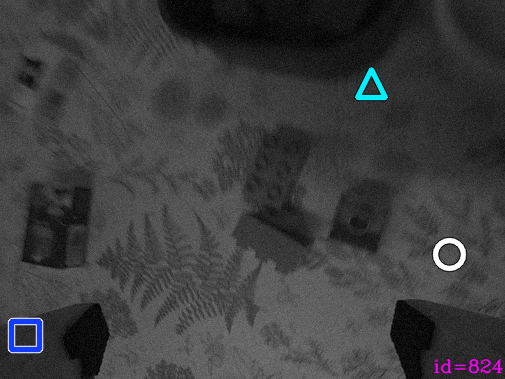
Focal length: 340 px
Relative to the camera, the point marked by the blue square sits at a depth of 0.07 metres.
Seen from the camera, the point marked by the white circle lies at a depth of 0.21 metres.
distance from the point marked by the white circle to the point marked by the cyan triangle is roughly 0.12 metres
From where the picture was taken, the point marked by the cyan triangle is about 0.24 metres away.
